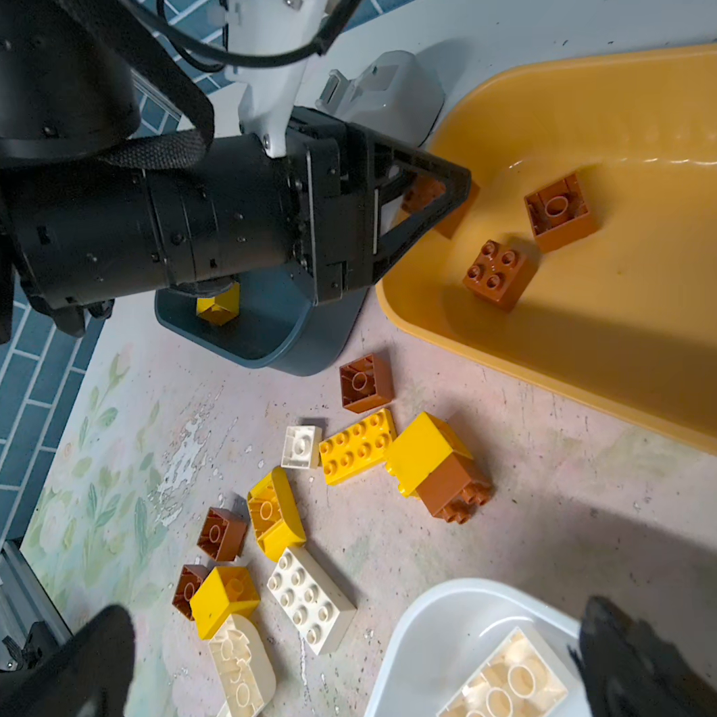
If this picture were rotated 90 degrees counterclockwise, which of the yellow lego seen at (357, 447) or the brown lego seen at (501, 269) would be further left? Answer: the brown lego
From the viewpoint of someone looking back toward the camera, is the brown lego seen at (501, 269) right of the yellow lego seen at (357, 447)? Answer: no
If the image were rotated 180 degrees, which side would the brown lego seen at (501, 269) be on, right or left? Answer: left
